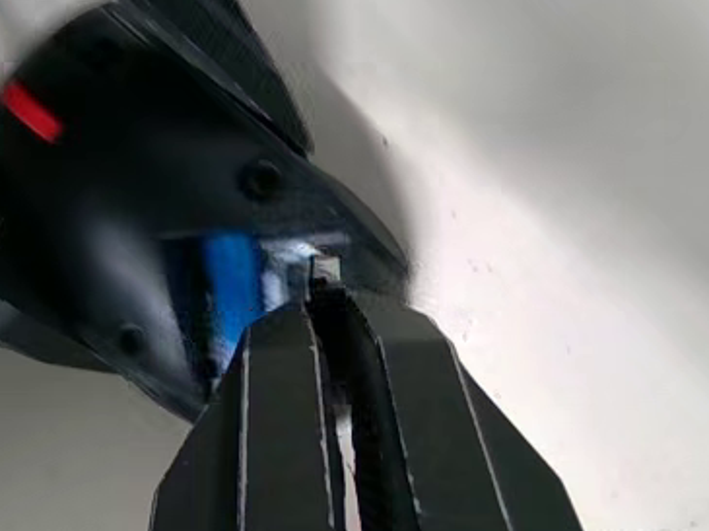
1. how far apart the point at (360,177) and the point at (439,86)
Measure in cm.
2.6 centimetres
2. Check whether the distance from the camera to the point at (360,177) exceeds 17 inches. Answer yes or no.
No
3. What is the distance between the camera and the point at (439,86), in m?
0.168 metres
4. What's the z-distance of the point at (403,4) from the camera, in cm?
16.9 centimetres
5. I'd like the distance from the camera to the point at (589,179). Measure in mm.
164 millimetres
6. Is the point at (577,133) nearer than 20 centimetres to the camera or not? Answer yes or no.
Yes
